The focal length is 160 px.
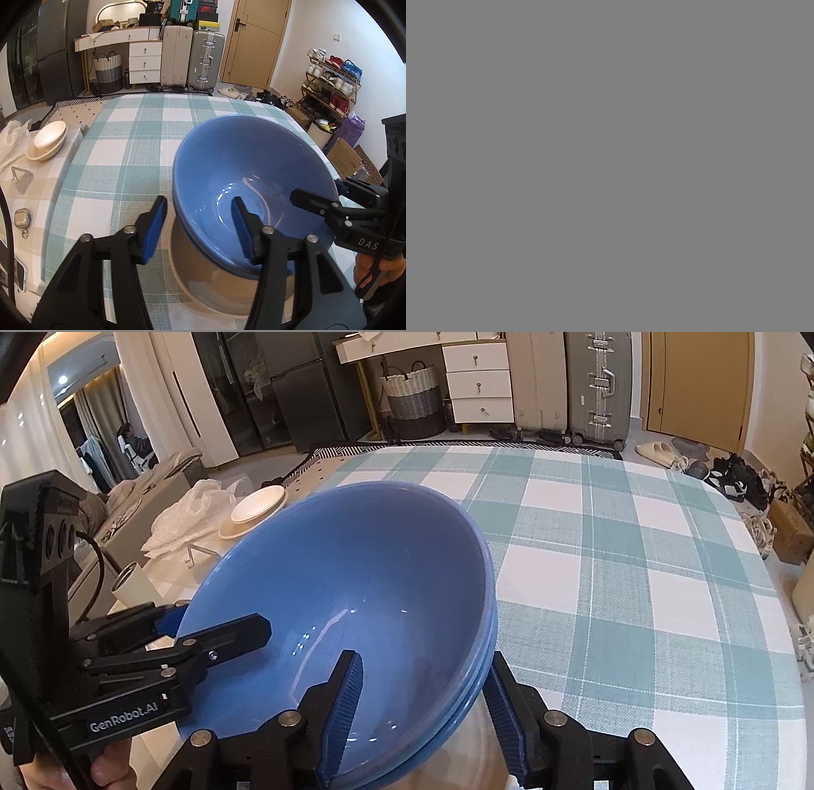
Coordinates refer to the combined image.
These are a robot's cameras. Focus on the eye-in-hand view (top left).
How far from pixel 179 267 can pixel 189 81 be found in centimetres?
223.4

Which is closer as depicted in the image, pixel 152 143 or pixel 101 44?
pixel 152 143

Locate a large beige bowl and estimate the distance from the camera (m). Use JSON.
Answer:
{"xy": [216, 279], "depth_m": 0.176}

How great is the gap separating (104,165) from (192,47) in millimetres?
2002

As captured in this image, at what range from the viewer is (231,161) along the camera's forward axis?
0.227m

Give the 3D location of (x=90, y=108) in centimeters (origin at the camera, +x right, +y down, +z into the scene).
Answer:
(-130.5, -61.2, 148.4)

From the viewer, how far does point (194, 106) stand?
0.566 m

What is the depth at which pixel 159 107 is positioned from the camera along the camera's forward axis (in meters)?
0.524

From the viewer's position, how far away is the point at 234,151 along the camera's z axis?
0.225 meters

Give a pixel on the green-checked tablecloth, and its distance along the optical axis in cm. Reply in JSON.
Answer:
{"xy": [142, 132], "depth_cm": 41.2}

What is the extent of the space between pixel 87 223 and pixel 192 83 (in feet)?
7.193

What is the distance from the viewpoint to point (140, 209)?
0.256 m

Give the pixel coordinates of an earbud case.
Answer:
[23, 218]

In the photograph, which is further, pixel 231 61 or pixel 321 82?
pixel 231 61

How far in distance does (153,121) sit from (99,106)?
5.333ft

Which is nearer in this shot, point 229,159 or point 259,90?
point 229,159

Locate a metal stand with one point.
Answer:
(23, 178)

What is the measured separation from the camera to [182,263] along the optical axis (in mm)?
171

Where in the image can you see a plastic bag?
[10, 142]

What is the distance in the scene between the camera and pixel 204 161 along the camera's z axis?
19.7 cm

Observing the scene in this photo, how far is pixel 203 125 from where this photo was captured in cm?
18.8

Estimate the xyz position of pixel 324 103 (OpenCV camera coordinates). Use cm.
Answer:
(161.9, -72.2, 142.9)
